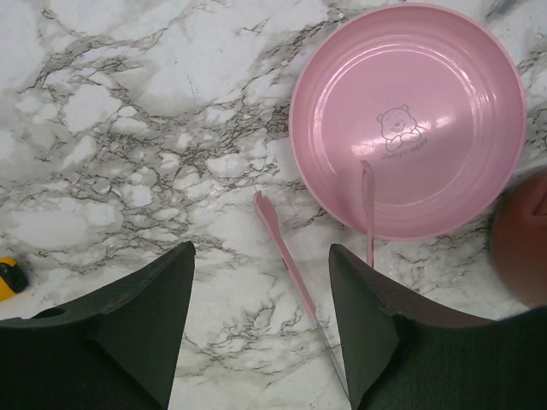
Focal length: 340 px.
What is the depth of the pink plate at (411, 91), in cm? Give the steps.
Real size ≈ 19.7 cm
Edges: (293, 144), (524, 98)
Size in the image = √((524 - 293)² + (144 - 98)²) = 236 px
Distance from the camera = focal length × real size / size in the image = 340 × 19.7 / 236 = 28.4 cm
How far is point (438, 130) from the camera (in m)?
0.305
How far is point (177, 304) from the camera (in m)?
0.122
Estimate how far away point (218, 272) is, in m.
0.329
